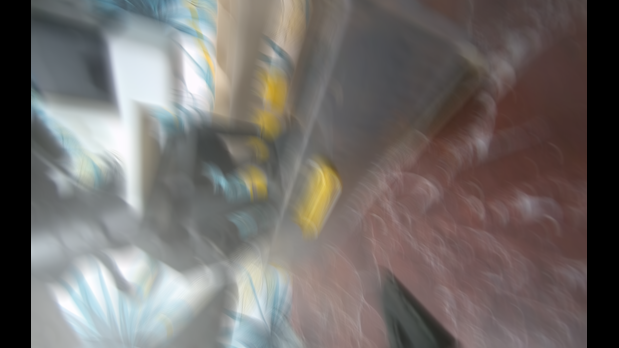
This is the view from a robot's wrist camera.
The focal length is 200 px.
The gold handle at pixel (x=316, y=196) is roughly 0.014 meters across.
